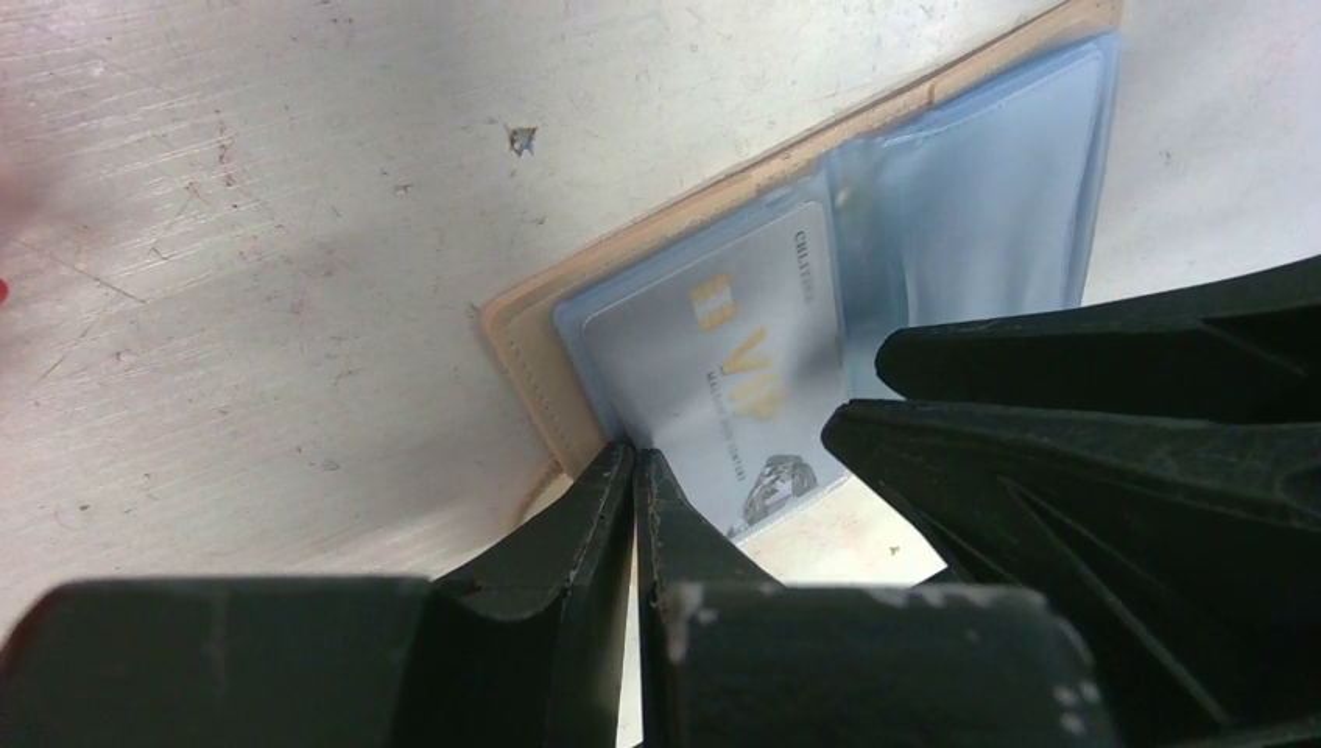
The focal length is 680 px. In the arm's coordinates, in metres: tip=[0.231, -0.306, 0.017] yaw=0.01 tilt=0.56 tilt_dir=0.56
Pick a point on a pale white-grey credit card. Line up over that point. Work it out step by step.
Pale white-grey credit card: at (712, 349)
Spot straight below the gripper: (617, 436)
Error right in the picture ≈ 0.020 m
Error up in the picture ≈ 0.021 m
Picture right, in the arm's axes = (cos(yaw), sin(yaw)) = (cos(0.01), sin(0.01)) = (1.000, 0.010)
Picture up, in the arm's axes = (-sin(yaw), cos(yaw)) = (-0.010, 1.000)
Move = error right * picture right + error up * picture up = 0.020 * (1.000, 0.010) + 0.021 * (-0.010, 1.000) = (0.020, 0.021) m
Goal = tip + move = (0.231, -0.306) + (0.020, 0.021) = (0.251, -0.285) m
Distance to move = sqrt(0.020^2 + 0.021^2) = 0.029 m
Lined up already (within 0.02 m)? 0.029 >= 0.02, so no
